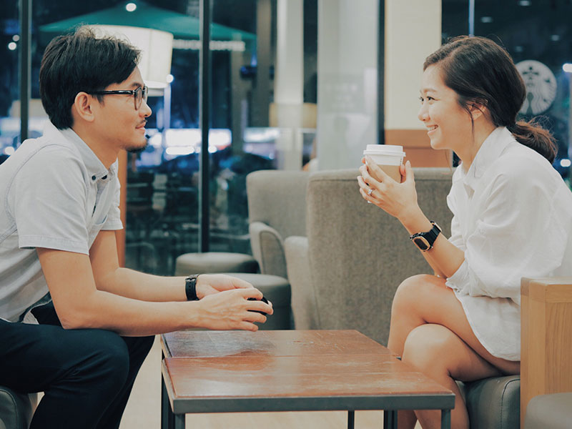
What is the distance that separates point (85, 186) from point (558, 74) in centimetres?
585

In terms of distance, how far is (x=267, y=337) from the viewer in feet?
5.22

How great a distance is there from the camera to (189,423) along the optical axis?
7.72ft

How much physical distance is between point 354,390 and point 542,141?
901 mm

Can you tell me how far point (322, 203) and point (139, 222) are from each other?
10.8 feet

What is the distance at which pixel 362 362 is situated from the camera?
1.33 meters

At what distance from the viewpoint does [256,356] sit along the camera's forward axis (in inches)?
54.1

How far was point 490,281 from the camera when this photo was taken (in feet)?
4.91

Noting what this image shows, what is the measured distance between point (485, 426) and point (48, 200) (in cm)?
105

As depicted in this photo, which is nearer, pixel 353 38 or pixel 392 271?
pixel 392 271

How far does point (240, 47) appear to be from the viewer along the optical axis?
18.9 feet

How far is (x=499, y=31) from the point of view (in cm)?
639

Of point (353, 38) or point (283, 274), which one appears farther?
point (353, 38)

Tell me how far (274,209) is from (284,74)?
1.85 m

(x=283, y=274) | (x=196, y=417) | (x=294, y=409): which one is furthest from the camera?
(x=283, y=274)

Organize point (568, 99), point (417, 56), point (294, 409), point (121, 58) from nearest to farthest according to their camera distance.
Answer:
point (294, 409) < point (121, 58) < point (417, 56) < point (568, 99)

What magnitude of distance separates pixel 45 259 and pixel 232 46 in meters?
4.62

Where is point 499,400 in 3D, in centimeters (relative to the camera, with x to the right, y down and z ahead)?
(45, 39, 142)

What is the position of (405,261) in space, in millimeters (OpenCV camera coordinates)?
(487, 190, 2727)

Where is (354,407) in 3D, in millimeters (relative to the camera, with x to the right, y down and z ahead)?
(113, 317, 1099)

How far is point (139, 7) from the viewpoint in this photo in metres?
5.73

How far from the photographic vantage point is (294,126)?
5.73 m

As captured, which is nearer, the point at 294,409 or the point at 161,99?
the point at 294,409
